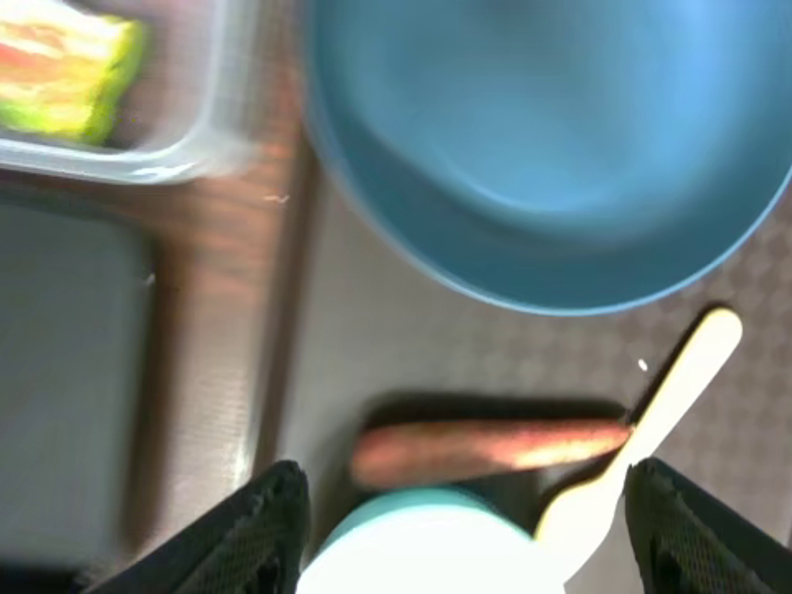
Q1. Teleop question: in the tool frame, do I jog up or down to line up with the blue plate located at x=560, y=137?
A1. Move the gripper up.

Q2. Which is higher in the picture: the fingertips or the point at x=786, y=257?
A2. In the picture, the point at x=786, y=257 appears higher than the fingertips.

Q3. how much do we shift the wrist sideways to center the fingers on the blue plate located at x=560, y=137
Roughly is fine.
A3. Best guess: 5 cm right.

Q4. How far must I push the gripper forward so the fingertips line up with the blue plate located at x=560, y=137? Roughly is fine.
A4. The blue plate located at x=560, y=137: 19 cm.

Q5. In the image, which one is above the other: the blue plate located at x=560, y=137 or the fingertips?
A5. In the image, the blue plate located at x=560, y=137 is above the fingertips.

